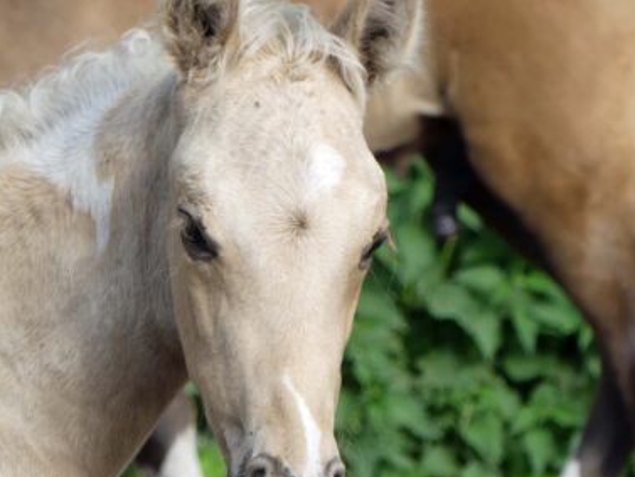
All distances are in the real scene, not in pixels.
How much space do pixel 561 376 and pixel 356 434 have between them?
627 millimetres

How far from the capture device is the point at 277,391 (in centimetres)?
432

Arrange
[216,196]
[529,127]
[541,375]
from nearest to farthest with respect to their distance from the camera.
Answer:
[216,196], [529,127], [541,375]

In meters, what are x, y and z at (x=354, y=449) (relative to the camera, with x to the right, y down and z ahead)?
(0.10, 0.60, 9.51)

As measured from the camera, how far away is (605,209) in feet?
26.0

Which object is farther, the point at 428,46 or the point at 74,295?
the point at 428,46

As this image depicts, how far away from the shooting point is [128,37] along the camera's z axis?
16.9 ft

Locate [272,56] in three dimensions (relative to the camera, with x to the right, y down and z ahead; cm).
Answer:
(-6, -25, 469)

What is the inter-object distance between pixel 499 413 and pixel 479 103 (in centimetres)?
185

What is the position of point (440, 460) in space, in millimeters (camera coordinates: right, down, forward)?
(356, 644, 9725)

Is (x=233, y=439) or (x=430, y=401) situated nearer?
(x=233, y=439)

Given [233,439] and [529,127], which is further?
[529,127]

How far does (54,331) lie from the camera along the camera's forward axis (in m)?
4.89

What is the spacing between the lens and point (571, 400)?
966cm

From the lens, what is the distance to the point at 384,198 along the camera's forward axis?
4589 millimetres

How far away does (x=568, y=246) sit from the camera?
794 cm

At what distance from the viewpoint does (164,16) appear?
15.5 feet

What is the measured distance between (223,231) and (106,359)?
0.58m

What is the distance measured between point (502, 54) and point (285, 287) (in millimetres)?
3690

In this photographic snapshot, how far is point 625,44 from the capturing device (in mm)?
8006

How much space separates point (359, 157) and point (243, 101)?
0.58 feet

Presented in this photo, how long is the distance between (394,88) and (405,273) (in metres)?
1.63

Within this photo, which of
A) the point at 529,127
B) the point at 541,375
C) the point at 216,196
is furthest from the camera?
the point at 541,375
